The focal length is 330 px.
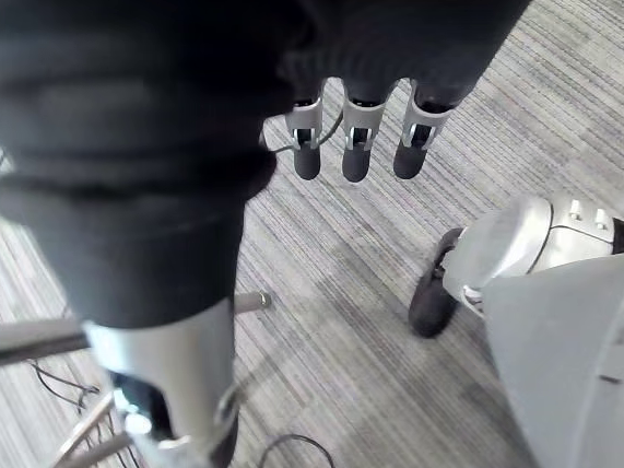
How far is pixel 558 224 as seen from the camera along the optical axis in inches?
8.62

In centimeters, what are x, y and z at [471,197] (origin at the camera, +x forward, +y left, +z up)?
(53.8, -25.6, 5.9)

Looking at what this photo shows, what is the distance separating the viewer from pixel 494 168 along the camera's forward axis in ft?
1.74

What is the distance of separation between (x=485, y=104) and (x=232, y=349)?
59.2 cm

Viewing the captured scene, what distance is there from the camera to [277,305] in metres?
0.63

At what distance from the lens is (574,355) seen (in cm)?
14.4

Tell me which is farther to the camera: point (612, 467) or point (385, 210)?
point (385, 210)

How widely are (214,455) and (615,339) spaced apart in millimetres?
156

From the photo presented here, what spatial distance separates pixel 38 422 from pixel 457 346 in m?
0.94

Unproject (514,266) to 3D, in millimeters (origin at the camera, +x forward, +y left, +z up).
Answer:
(231, -140, -22)

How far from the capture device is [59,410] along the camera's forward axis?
73.7 centimetres

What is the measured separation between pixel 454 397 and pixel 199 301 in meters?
0.59

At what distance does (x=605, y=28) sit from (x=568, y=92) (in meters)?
0.11

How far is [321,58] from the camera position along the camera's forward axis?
73mm

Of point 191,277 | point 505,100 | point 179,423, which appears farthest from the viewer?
point 505,100

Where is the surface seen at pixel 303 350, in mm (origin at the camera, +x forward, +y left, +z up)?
(616, 17, -217)

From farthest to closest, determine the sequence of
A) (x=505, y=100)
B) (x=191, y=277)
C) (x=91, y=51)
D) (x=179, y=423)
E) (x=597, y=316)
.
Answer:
(x=505, y=100) > (x=597, y=316) > (x=179, y=423) > (x=191, y=277) > (x=91, y=51)

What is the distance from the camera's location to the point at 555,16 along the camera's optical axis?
20.47 inches

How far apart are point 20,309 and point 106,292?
0.97 meters

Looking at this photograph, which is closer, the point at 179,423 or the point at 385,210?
the point at 179,423

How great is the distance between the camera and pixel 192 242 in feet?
0.21

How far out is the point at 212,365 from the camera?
9.0cm

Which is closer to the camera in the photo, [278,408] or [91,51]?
[91,51]
